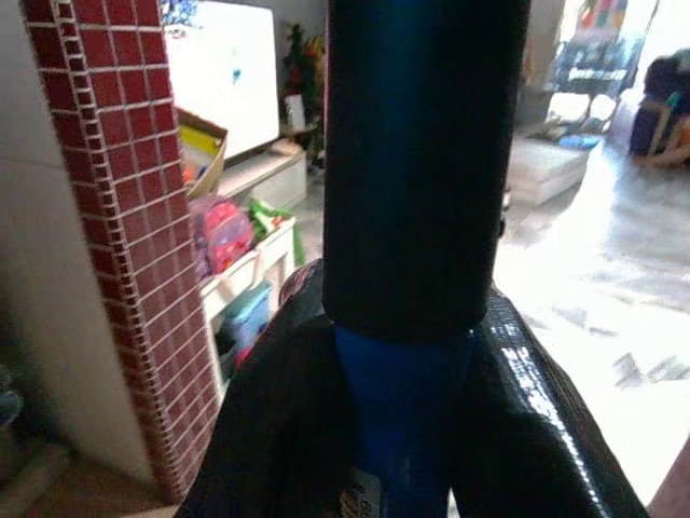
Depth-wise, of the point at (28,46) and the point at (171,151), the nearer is the point at (28,46).
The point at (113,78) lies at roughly 24.3 inches from the camera.
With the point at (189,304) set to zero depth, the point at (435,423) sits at -31.8 inches.
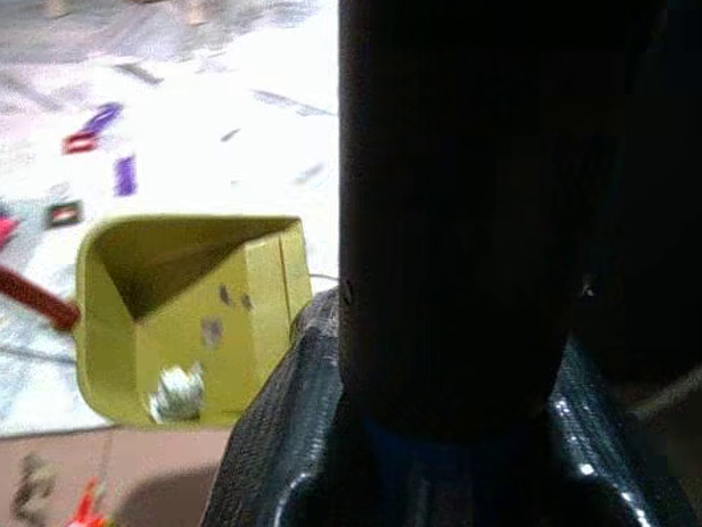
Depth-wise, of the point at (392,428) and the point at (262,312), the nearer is the point at (392,428).
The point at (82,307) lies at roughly 22.7 inches from the camera.
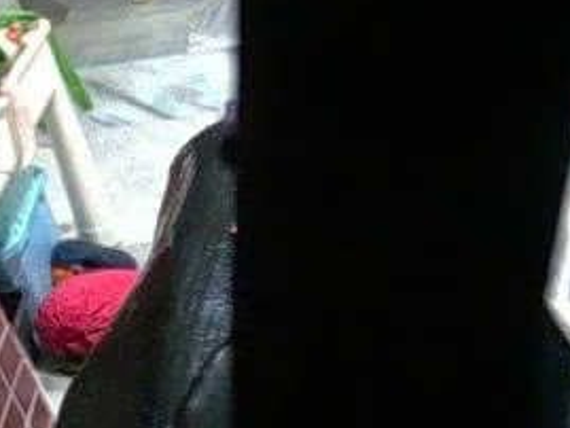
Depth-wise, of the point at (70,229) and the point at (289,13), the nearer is the point at (289,13).
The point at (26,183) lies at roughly 51.9 inches from the camera.
